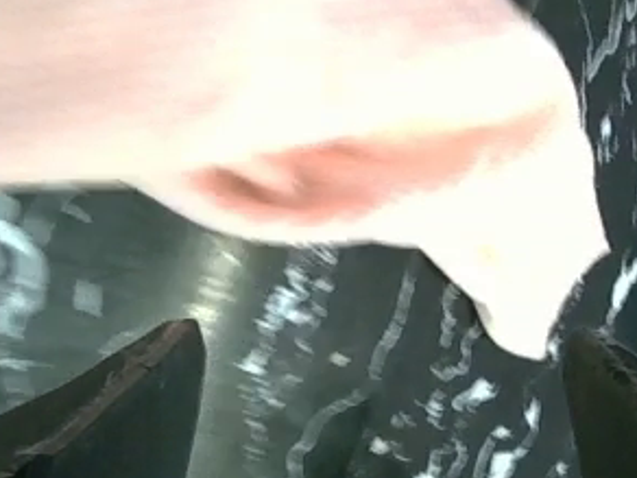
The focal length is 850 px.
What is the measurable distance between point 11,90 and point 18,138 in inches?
0.50

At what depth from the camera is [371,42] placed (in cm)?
26.2

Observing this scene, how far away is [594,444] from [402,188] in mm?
172

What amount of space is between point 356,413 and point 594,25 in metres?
0.192

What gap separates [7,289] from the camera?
255mm

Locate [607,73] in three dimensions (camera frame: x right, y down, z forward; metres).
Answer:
(0.128, -0.074, 0.368)

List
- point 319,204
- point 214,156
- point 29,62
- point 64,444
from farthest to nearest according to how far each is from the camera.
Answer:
point 319,204, point 214,156, point 29,62, point 64,444

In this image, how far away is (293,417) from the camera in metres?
0.323

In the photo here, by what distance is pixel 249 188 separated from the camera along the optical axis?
0.270m

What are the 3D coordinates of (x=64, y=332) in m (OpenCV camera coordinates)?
(-0.077, 0.029, 0.268)

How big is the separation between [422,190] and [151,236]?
0.299 ft

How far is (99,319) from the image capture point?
0.894 ft

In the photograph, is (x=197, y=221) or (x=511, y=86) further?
(x=511, y=86)

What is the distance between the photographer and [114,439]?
11.0 centimetres

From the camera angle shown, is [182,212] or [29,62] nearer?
[29,62]

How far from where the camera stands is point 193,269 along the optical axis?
28.5 cm

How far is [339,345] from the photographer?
1.069ft

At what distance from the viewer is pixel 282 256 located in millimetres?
302

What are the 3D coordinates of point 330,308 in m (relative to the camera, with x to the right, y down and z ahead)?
(0.005, 0.026, 0.320)

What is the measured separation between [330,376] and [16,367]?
0.116 meters

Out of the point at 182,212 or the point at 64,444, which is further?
the point at 182,212

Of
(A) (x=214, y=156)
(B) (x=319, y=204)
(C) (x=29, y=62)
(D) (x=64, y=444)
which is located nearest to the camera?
(D) (x=64, y=444)

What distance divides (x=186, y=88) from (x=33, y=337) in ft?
0.295
